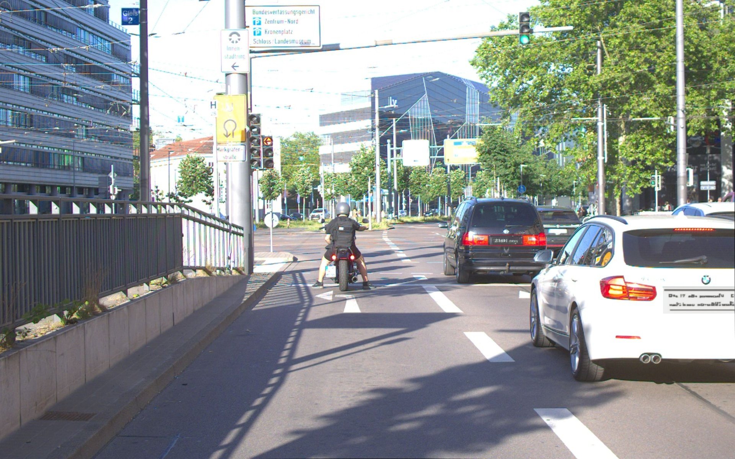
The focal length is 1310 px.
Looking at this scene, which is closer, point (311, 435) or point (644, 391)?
point (311, 435)

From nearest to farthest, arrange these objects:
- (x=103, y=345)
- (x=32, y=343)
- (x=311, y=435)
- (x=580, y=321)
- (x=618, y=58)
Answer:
(x=32, y=343) < (x=311, y=435) < (x=103, y=345) < (x=580, y=321) < (x=618, y=58)

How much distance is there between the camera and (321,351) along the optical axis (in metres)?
14.1

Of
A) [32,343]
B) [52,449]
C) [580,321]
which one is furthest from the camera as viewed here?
[580,321]

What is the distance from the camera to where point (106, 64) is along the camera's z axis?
36729 millimetres

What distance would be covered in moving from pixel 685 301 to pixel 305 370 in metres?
3.80

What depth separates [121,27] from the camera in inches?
600

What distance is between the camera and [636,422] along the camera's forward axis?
943 cm

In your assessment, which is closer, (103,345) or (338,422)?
(338,422)

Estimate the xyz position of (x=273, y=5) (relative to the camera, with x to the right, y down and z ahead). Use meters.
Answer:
(-2.26, -5.40, 32.44)

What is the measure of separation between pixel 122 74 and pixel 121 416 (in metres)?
31.3

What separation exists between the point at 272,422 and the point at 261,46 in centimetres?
1863

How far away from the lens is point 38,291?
864cm

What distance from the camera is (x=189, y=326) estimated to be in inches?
613

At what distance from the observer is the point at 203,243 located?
59.7 ft

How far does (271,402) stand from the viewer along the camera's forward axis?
10.4m

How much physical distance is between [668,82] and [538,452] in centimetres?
7381

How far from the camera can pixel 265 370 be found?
40.8 feet

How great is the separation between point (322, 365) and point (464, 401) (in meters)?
2.54

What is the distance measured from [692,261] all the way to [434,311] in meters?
9.08

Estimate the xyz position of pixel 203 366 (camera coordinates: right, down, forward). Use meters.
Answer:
(-1.57, 1.36, 12.72)

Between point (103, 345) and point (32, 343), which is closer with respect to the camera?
point (32, 343)

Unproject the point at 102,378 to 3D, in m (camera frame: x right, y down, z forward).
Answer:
(-2.07, 1.20, 10.34)
